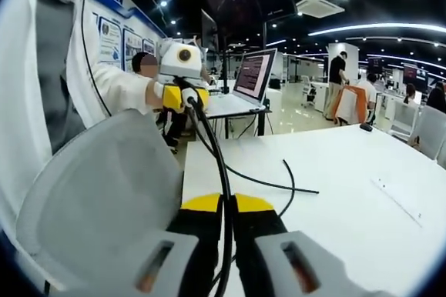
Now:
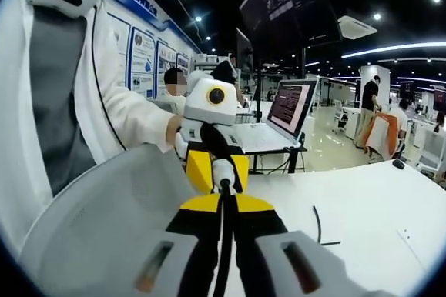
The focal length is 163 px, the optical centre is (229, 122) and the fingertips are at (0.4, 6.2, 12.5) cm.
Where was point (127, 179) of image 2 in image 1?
[113, 142]
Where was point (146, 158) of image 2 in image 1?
[129, 123]
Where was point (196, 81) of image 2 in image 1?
[168, 47]
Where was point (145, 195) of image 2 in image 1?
[129, 157]
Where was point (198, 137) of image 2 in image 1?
[171, 82]
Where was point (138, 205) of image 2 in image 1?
[124, 166]
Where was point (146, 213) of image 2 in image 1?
[131, 177]
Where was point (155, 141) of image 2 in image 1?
[136, 105]
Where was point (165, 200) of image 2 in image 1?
[146, 162]
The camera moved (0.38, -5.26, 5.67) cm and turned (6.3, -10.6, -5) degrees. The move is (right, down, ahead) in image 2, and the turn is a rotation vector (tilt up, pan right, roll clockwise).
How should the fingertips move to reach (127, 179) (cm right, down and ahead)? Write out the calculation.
Match in image 1: (113, 142)
Lens distortion: too large to triangulate
Estimated depth ≈ 23.7 cm
Right of the camera ≈ -18.2 cm
Down from the camera ≈ 10.3 cm
Offset = (right, down, depth) - fingertips = (-18.2, 10.3, 23.7) - (0.4, 6.2, 12.5) = (-18.6, 4.1, 11.2) cm
Between the fingers? no
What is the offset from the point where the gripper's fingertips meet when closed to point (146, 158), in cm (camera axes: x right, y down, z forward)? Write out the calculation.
Match in image 1: (129, 123)
Lens distortion: too large to triangulate
Estimated depth ≈ 30.1 cm
Right of the camera ≈ -17.1 cm
Down from the camera ≈ 7.6 cm
Offset = (right, down, depth) - fingertips = (-17.1, 7.6, 30.1) - (0.4, 6.2, 12.5) = (-17.5, 1.4, 17.6) cm
Between the fingers? no
